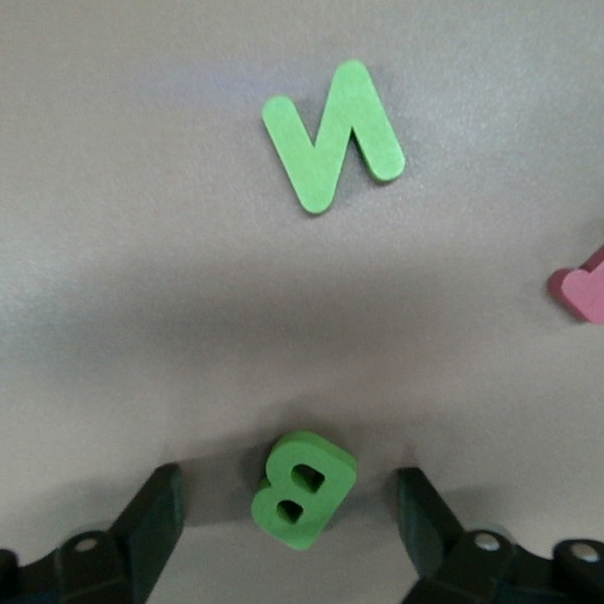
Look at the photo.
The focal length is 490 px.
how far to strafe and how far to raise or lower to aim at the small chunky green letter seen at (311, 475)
Right 0.007 metres and up 0.011 metres.

